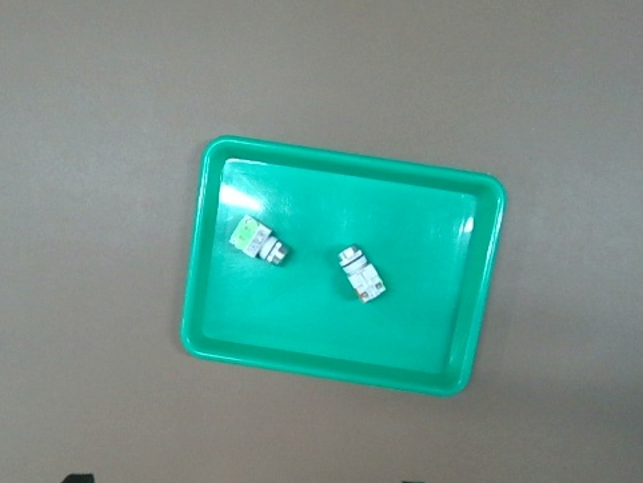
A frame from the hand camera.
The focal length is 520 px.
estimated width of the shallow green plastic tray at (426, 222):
33.6 cm
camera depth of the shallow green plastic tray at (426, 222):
59.2 cm
